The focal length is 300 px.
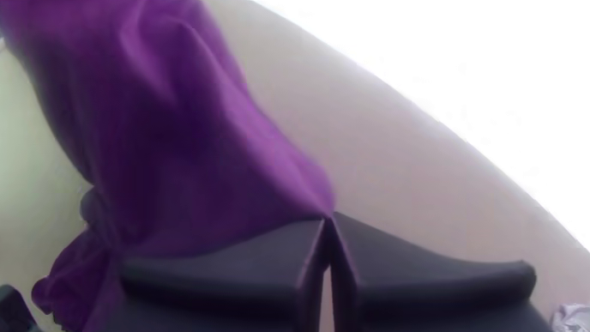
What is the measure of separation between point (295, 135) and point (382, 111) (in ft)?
0.41

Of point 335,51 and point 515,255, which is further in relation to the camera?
point 335,51

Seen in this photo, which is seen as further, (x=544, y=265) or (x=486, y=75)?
(x=486, y=75)

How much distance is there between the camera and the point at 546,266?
0.28 meters

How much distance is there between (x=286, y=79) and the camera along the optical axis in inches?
14.31

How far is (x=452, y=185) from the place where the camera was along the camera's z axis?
32.3 cm

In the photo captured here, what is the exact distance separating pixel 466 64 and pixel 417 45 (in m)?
0.11

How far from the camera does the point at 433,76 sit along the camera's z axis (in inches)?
22.24

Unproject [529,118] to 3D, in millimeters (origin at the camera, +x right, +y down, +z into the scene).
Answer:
(472, -88, 452)

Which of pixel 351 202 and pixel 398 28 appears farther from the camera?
pixel 398 28

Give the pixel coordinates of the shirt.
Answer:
(166, 117)

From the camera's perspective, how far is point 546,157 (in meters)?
0.46

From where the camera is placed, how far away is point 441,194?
12.39 inches

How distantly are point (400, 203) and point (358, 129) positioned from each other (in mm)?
101

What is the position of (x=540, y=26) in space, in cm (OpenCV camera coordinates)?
(42.0, -23.8, 33.3)

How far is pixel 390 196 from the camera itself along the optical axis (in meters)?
0.30

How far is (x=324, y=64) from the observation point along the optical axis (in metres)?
0.39

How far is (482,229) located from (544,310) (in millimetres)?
164
